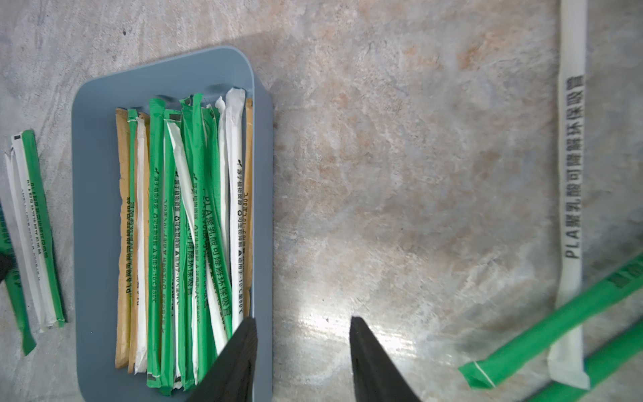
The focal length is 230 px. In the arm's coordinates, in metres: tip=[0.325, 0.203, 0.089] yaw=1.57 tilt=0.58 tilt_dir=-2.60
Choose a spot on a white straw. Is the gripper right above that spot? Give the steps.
White straw: at (570, 208)
Where the gripper would land: (341, 277)
Error right in the image ≈ 0.127 m
Error up in the image ≈ 0.048 m
Image right, in the arm's axes = (cos(yaw), sin(yaw)) = (cos(1.57), sin(1.57)) = (0.001, 1.000)
Image up, in the arm's axes = (-sin(yaw), cos(yaw)) = (-1.000, 0.001)
Move = error right · image right + error up · image up = 0.127 · (0.001, 1.000) + 0.048 · (-1.000, 0.001) = (-0.048, 0.127) m
New position = tip + move = (0.325, 0.203) + (-0.048, 0.127) = (0.277, 0.330) m
Length of the move = √((-0.048)² + 0.127²) = 0.136 m
Lined up (within 0.02 m)? 0.136 ≥ 0.02, so no
